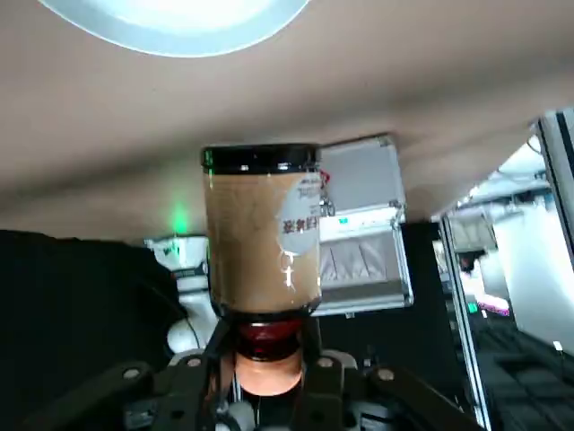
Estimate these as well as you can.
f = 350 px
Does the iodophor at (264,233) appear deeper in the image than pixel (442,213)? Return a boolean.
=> False
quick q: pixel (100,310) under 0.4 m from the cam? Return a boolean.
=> False
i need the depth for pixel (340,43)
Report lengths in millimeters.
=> 319 mm
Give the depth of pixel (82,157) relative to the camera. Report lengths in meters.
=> 0.488 m
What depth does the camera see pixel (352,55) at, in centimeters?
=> 33.9 cm
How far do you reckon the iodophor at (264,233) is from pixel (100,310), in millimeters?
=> 1158 mm
